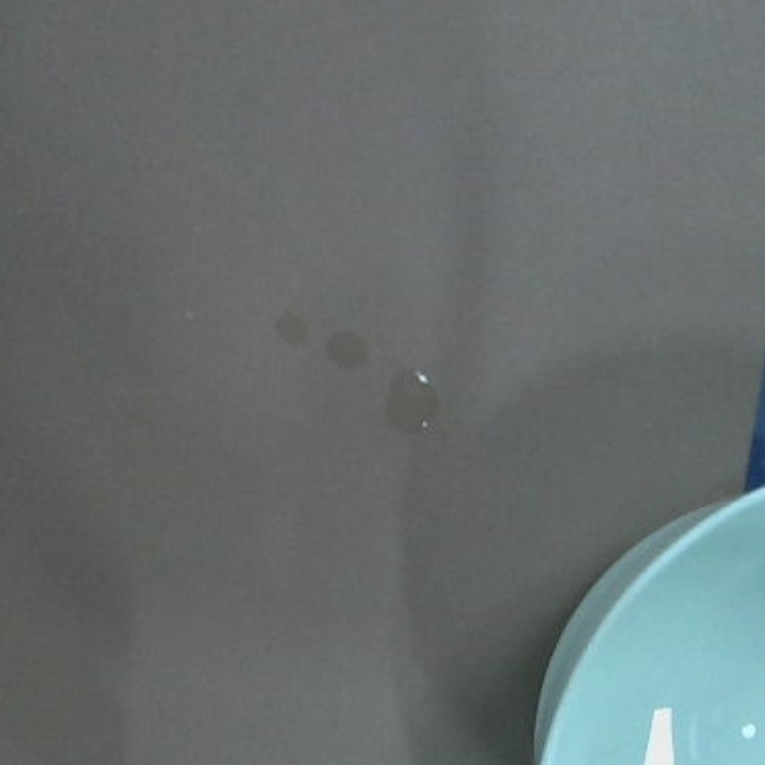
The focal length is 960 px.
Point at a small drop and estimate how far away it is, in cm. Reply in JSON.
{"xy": [415, 403], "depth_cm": 19.3}
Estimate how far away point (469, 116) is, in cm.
18.7
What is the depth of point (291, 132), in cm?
18.4
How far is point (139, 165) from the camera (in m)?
0.181
